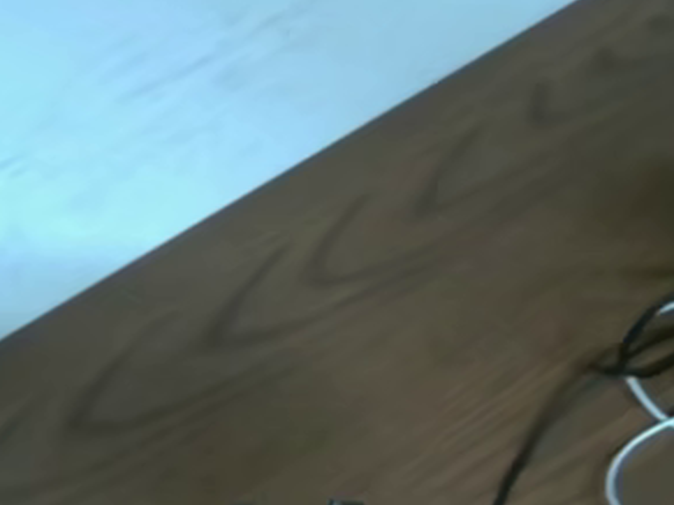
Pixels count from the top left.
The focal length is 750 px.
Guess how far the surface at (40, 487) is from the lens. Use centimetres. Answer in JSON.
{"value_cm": 48.7}
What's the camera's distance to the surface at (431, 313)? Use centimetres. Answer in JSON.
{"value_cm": 54.4}
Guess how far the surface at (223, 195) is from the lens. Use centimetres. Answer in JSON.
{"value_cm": 61.5}
